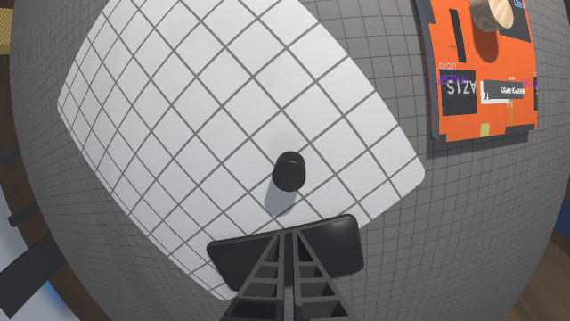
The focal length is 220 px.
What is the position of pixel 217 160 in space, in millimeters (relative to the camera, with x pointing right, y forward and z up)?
(-59, 190, 0)

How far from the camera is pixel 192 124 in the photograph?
0.18 metres

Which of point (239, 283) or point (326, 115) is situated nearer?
point (326, 115)

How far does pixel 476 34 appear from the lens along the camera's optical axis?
12.3cm

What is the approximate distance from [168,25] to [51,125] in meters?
0.25

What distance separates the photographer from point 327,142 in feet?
0.59

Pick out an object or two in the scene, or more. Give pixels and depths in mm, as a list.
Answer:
- cylinder (289, 171): 160 mm
- phone (321, 235): 197 mm
- book (477, 72): 134 mm

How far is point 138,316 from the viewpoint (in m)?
0.31

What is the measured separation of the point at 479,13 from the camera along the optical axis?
107mm

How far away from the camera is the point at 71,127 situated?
193 mm

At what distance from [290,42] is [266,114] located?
0.06 m

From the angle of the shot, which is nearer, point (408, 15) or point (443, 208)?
point (408, 15)

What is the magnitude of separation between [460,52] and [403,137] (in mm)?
94

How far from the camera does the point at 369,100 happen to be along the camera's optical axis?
16.6 centimetres

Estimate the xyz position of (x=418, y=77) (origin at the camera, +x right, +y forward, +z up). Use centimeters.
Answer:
(11.2, 15.6, 7.0)

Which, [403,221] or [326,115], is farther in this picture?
[403,221]

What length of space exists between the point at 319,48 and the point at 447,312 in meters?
0.44

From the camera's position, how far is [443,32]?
0.13m
